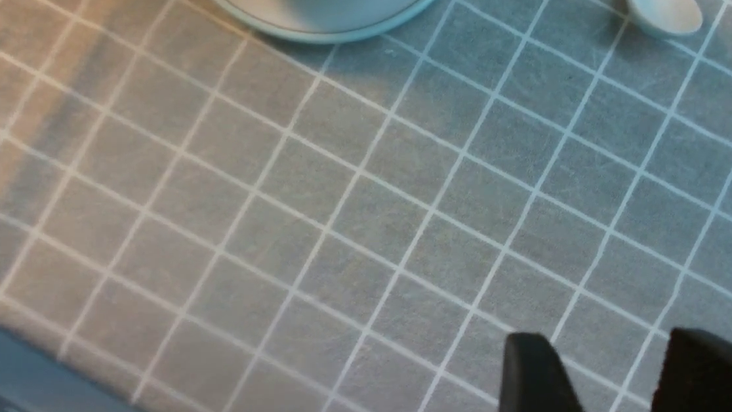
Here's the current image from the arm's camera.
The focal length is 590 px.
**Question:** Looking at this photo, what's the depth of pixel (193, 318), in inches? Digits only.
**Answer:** 13.1

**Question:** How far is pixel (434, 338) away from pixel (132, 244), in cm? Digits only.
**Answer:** 17.6

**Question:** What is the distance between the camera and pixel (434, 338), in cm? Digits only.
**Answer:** 33.3

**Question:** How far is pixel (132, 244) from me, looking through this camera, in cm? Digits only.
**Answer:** 33.6

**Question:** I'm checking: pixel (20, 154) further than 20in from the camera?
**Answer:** No

